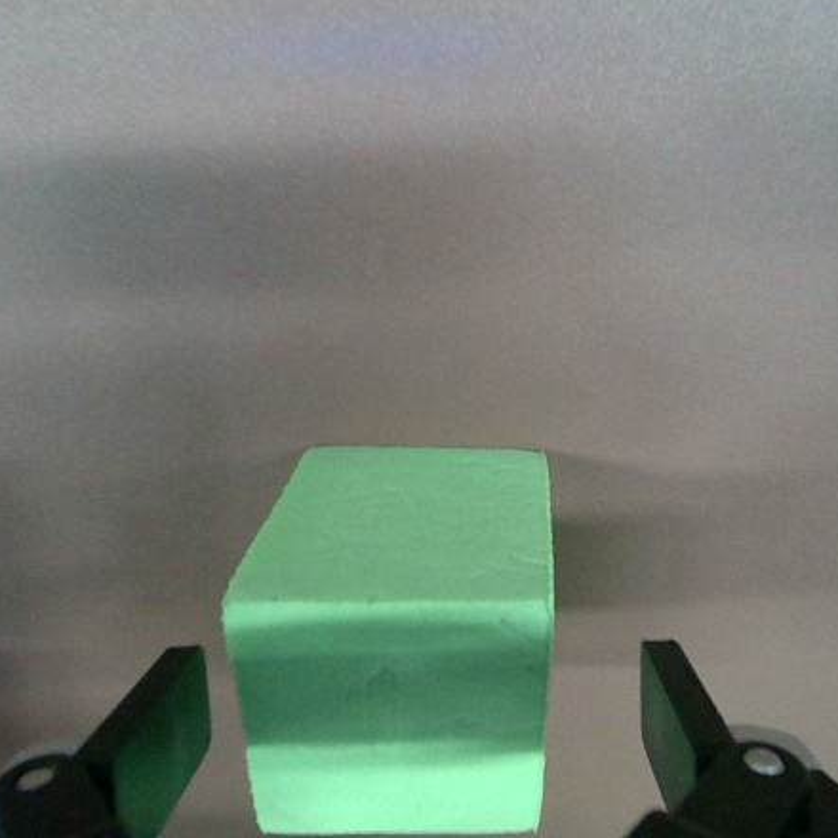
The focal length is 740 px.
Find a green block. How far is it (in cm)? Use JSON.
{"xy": [391, 608], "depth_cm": 12.2}
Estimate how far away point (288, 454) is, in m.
0.18
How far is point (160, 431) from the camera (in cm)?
18.2
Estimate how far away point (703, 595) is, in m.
0.20
